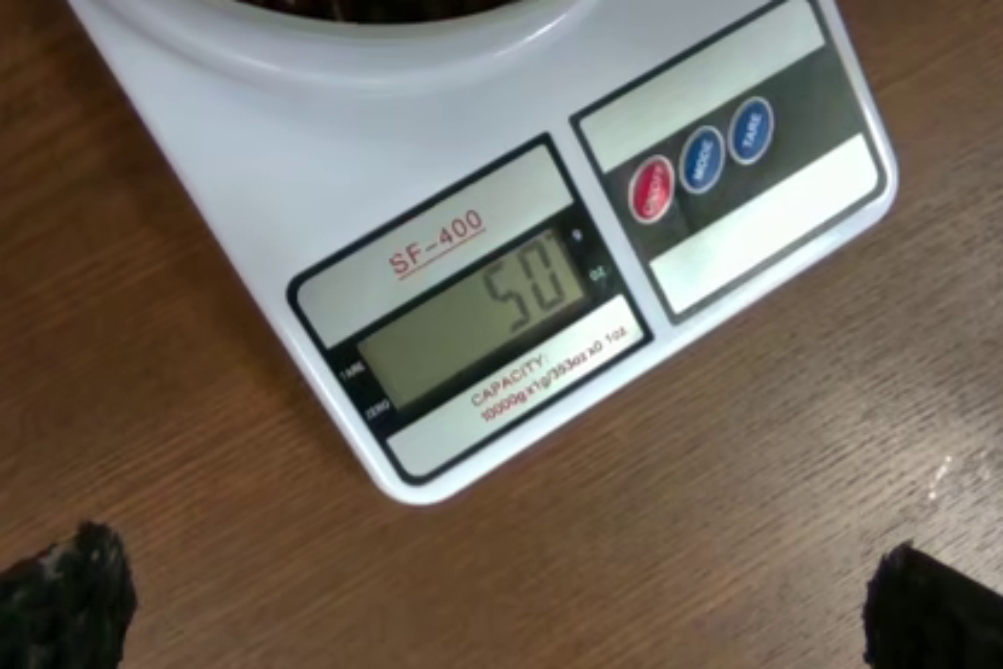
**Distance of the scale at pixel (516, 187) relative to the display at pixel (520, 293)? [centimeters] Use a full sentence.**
From the display at pixel (520, 293) to the scale at pixel (516, 187) it is 2.4 cm.

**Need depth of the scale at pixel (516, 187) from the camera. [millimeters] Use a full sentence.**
Seen from the camera, the scale at pixel (516, 187) lies at a depth of 176 mm.

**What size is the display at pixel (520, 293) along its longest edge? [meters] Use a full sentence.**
Measured along its longest side, the display at pixel (520, 293) is about 0.051 m.

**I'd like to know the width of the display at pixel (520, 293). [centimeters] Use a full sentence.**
Width-wise, the display at pixel (520, 293) comes in at 1.8 cm.

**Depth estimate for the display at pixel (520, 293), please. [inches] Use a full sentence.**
The z-distance from the camera to the display at pixel (520, 293) is 7.1 in.

